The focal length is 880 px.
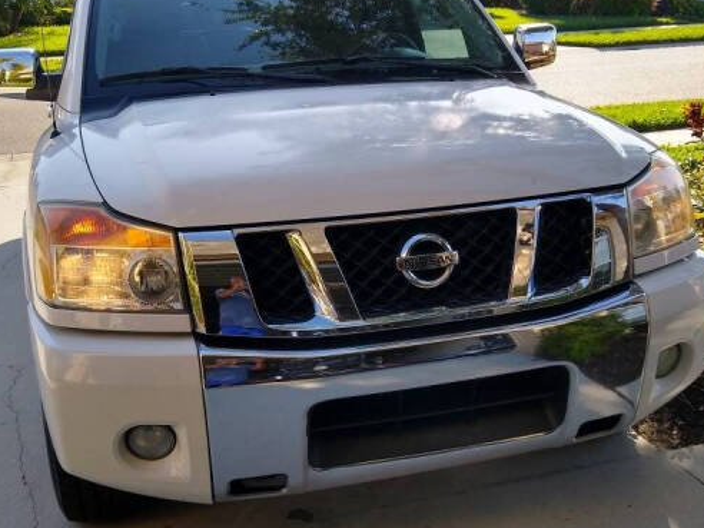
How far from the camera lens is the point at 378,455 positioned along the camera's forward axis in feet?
8.13

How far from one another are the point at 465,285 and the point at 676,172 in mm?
916

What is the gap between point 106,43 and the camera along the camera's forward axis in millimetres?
3492

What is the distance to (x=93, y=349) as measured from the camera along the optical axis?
231cm

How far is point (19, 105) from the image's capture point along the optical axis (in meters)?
12.9

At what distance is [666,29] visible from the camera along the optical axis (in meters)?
20.9

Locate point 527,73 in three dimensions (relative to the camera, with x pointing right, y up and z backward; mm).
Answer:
(748, 812, -3749)

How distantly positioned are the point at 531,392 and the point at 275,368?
2.59 ft

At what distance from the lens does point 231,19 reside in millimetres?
3582

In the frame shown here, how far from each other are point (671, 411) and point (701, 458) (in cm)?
34

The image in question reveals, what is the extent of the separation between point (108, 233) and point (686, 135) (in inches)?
301

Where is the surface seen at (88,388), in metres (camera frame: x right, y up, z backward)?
(-0.68, -0.32, -2.30)

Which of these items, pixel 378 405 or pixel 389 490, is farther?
pixel 389 490

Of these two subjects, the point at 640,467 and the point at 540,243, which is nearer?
the point at 540,243

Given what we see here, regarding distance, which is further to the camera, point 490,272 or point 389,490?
point 389,490

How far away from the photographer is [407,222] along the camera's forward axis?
2.41 m

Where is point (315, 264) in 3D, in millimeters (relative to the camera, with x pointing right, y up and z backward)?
(-96, 0, -2343)

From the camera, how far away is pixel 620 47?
60.6 ft

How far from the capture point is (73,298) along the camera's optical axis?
240cm

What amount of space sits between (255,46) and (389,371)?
1.69 meters

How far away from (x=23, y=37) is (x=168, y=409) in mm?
19618
